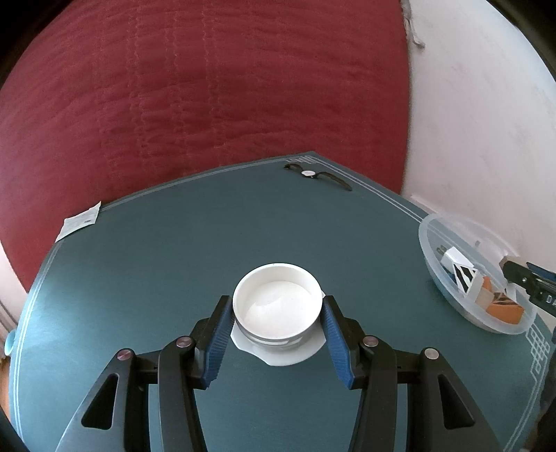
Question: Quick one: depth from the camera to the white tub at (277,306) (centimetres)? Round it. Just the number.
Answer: 12

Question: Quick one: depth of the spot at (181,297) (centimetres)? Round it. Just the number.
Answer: 21

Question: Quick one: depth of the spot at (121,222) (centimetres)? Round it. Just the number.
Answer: 34

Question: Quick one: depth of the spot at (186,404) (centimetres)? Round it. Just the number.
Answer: 4

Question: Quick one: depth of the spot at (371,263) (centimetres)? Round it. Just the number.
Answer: 24

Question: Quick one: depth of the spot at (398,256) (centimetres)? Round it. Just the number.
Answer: 25

